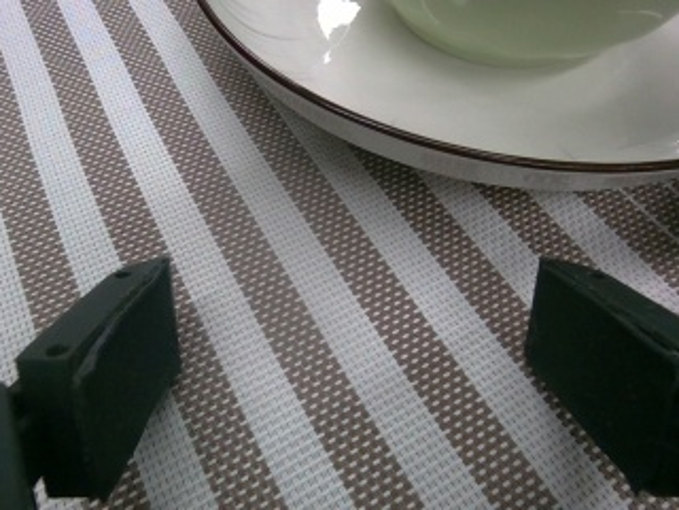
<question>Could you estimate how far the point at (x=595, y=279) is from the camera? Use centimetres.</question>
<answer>8.1 cm</answer>
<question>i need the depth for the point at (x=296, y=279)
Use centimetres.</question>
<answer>11.1 cm</answer>
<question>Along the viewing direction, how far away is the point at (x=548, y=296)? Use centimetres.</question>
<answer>8.6 cm</answer>
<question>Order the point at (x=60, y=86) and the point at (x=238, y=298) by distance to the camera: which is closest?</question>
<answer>The point at (x=238, y=298)</answer>
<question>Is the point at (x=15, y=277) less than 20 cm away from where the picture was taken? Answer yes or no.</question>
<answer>Yes</answer>
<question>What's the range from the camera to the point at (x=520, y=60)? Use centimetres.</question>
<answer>13.8 cm</answer>
